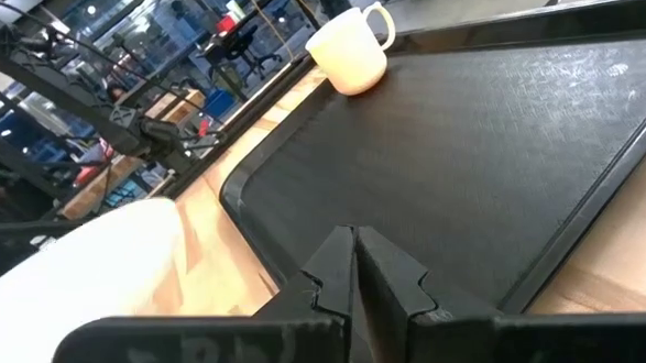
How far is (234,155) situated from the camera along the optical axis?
2.194ft

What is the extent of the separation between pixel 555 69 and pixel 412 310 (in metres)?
0.327

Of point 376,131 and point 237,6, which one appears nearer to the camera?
point 376,131

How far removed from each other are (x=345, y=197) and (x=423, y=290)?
288 millimetres

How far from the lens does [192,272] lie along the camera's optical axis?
445 mm

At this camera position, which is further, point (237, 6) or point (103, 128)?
point (237, 6)

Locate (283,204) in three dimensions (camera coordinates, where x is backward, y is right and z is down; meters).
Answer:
(-0.418, -0.046, 0.026)

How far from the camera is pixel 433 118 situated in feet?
1.181

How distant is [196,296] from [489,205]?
317 mm

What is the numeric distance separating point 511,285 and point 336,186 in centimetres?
20.9

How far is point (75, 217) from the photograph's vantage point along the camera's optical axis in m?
1.653

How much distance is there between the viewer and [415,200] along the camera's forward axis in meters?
0.292

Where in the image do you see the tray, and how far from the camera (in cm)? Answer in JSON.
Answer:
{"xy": [473, 153], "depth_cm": 29.1}

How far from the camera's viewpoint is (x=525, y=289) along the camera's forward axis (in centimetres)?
18.0

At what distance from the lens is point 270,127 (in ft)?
2.164

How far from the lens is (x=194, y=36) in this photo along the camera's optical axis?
4085 millimetres

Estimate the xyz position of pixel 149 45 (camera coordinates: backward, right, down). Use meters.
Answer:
(-4.007, -1.933, -1.511)

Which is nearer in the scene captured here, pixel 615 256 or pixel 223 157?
pixel 615 256
